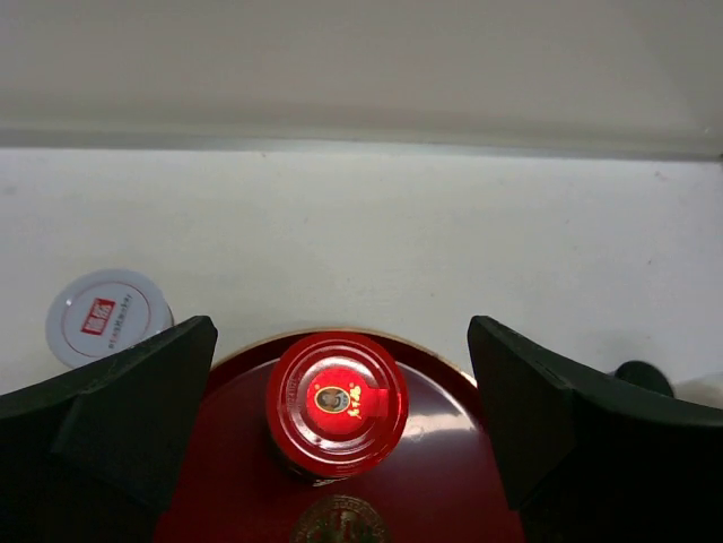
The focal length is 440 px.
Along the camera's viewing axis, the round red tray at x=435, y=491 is 12.6 in out.
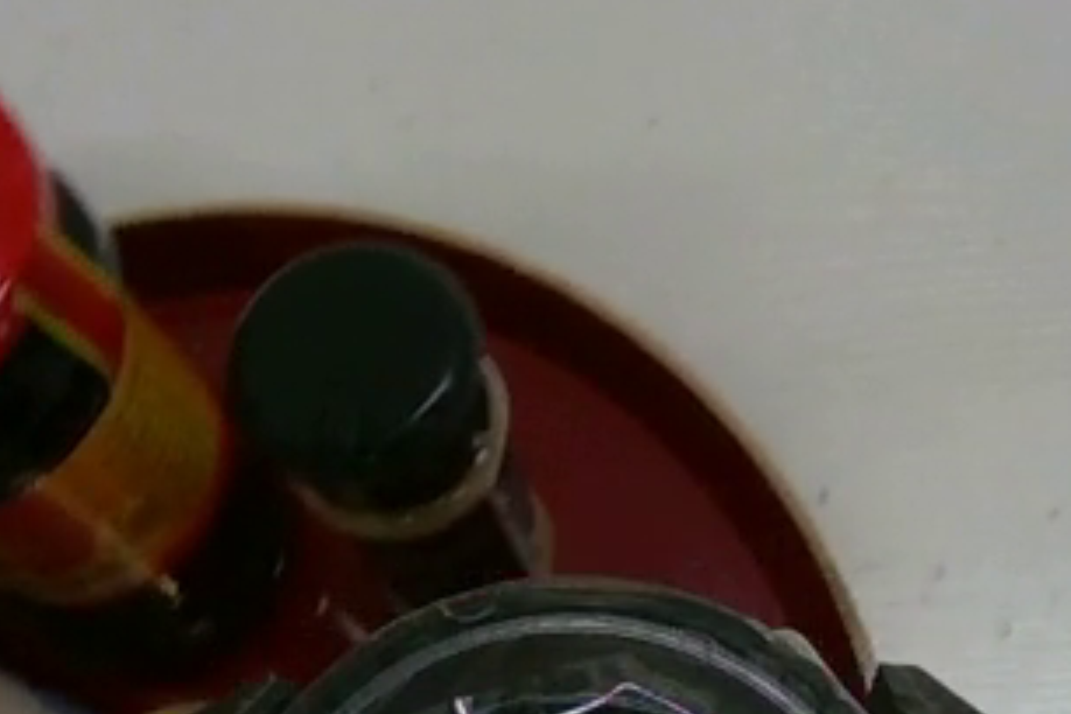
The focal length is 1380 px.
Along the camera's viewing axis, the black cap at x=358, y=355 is 8.5 in out.
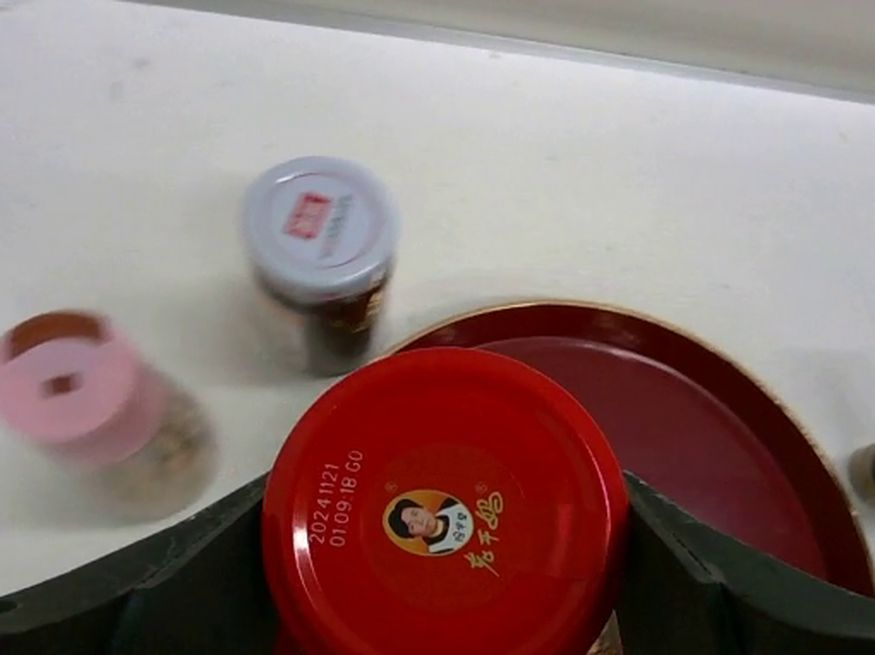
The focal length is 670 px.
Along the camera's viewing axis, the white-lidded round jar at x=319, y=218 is 10.4 in out.
